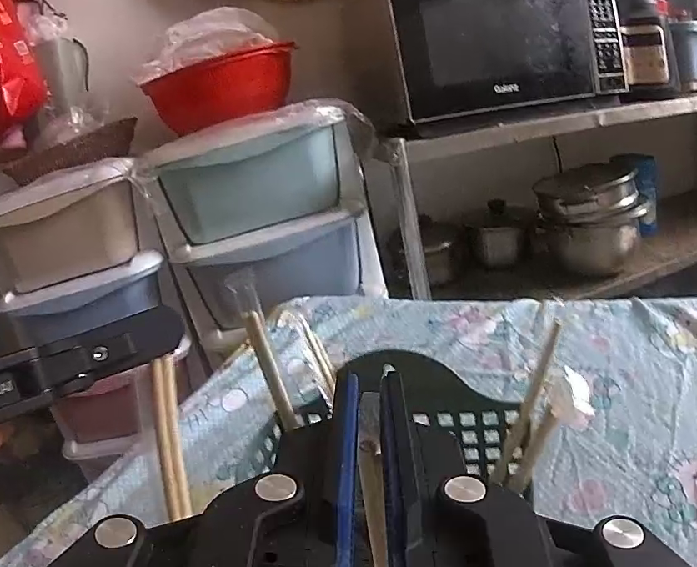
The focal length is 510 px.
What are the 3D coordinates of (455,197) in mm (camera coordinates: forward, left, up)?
(1203, -257, 207)

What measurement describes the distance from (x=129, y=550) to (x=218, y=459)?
463mm

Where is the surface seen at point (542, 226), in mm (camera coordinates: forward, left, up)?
(1017, -406, 118)

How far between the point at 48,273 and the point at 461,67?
2.607ft

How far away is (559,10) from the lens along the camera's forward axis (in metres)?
0.779

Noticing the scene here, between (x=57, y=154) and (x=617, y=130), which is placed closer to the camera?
(x=57, y=154)

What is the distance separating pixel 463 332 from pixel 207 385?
13.10 inches

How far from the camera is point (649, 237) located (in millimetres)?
1100

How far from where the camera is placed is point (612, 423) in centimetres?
40.8

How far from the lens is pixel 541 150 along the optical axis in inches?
48.18

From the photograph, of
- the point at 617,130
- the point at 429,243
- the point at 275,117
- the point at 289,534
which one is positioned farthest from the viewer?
the point at 617,130

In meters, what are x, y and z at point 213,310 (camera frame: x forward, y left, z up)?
(0.885, 0.239, -0.049)

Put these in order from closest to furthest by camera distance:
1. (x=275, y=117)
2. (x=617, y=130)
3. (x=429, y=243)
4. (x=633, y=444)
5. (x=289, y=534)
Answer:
(x=289, y=534), (x=633, y=444), (x=275, y=117), (x=429, y=243), (x=617, y=130)

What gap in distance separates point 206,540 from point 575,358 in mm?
525

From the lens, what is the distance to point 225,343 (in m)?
0.876

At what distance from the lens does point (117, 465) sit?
1.629 ft

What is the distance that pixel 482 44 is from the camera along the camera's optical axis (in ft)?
2.535

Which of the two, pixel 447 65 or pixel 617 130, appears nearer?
pixel 447 65

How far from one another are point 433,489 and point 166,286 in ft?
2.855

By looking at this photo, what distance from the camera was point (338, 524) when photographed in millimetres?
75

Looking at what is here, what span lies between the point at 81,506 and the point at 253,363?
0.302 m

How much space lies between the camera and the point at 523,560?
6.1cm

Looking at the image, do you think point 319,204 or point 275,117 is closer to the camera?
point 275,117
